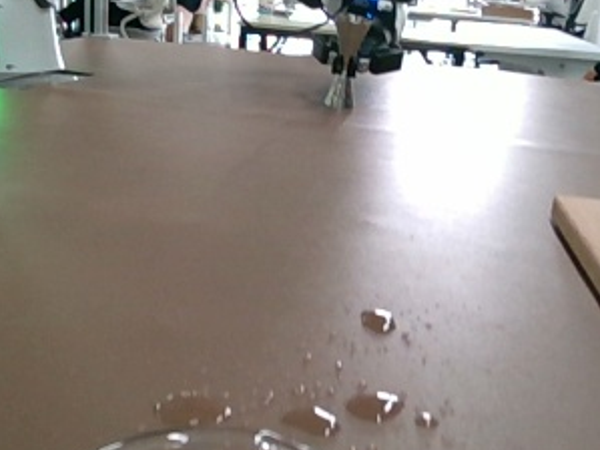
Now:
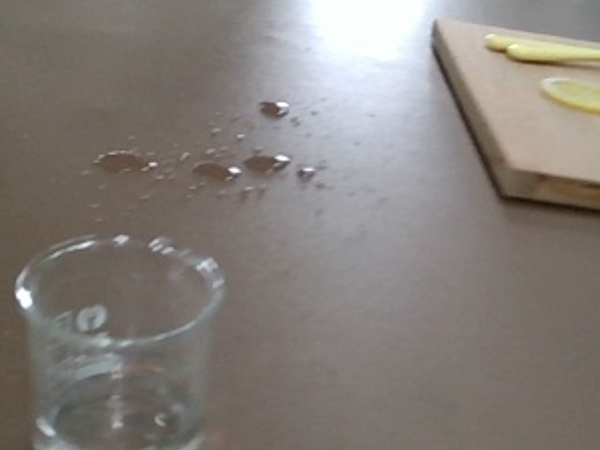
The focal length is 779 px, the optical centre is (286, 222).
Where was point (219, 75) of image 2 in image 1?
[311, 275]
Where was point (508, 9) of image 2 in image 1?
out of view
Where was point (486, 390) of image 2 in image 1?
out of view
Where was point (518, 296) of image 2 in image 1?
out of view
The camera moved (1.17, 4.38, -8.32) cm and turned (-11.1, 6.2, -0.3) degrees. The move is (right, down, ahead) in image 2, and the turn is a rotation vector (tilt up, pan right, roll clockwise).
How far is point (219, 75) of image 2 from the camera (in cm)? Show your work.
Match in image 1: (311, 275)
Lens distortion: small
Corrected for the turn = (311, 275) rotated by (11.1, -6.2, 0.3) degrees = (226, 123)
Shift in y = 123 - 75 = 48 px
Pixels from centre = 123 - 222 = -99 px
Depth = (focal length × move down - pixels from centre × move ahead) / shift = (779 × 4.38 - (-99) × (-8.32)) / 48 = (3412.02 - 823.68) / 48 = 2588.34 / 48 = 53.9 cm
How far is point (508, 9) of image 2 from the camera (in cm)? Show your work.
Match in image 1: out of view, so can't triangulate
Depth ≈ 86.5 cm
